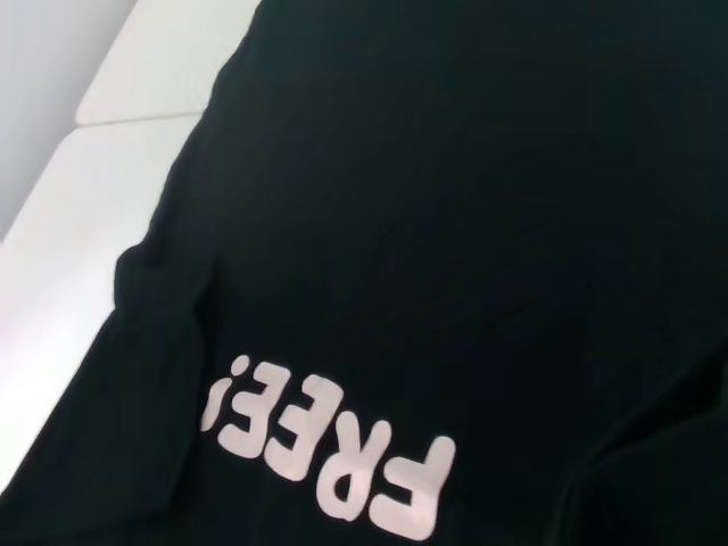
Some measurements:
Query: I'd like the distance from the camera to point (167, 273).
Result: ~19.6 in.
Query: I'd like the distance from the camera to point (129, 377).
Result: ~18.2 in.
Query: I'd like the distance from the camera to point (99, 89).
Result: ~29.5 in.
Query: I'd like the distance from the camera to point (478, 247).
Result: ~14.0 in.
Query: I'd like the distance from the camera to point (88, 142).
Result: ~27.6 in.
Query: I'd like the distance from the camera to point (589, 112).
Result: ~14.1 in.
